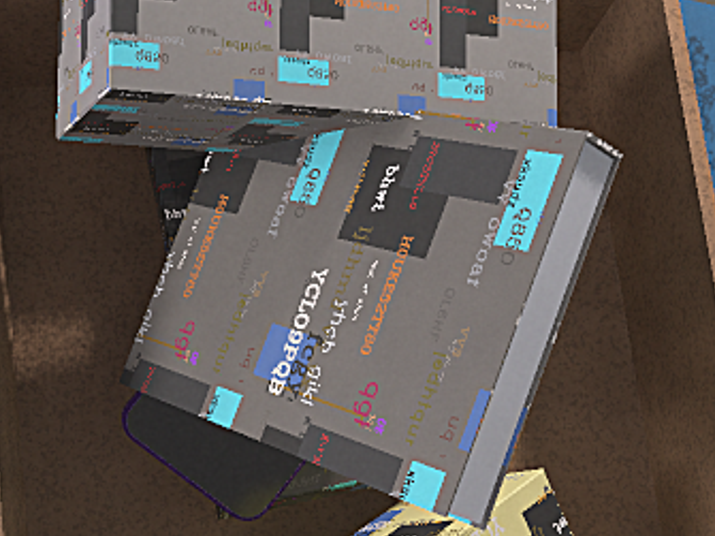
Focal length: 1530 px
**Question:** Estimate the distance from the camera to the surface at x=338, y=3. Answer in a sentence.
**Answer:** The image puts the surface at x=338, y=3 at a depth of 54.4 cm.

**Question:** What's the camera depth reading for the book located at x=378, y=297? Answer in a sentence.
**Answer:** From the viewpoint of this photo, the book located at x=378, y=297 is 53.1 cm away.

**Question:** Let me know the depth of the surface at x=62, y=385. Answer in a sentence.
**Answer:** The surface at x=62, y=385 has a depth from the camera of 69.2 cm.

**Question:** How far from the surface at x=227, y=327 is the book located at x=378, y=297? Answer in a sentence.
**Answer:** The actual distance between the book located at x=378, y=297 and the surface at x=227, y=327 is close to 7.8 cm.

**Question:** What distance separates the surface at x=227, y=327 from the camera? Answer in a sentence.
**Answer:** The camera's distance to the surface at x=227, y=327 comes out to 58.3 cm.

**Question:** What depth does the camera see the surface at x=173, y=174 at? Answer in a sentence.
**Answer:** From the lens, the surface at x=173, y=174 is about 68.2 cm away.

**Question:** Range to the surface at x=229, y=274? Answer in a sentence.
**Answer:** The range from the camera to the surface at x=229, y=274 is 59.3 cm.

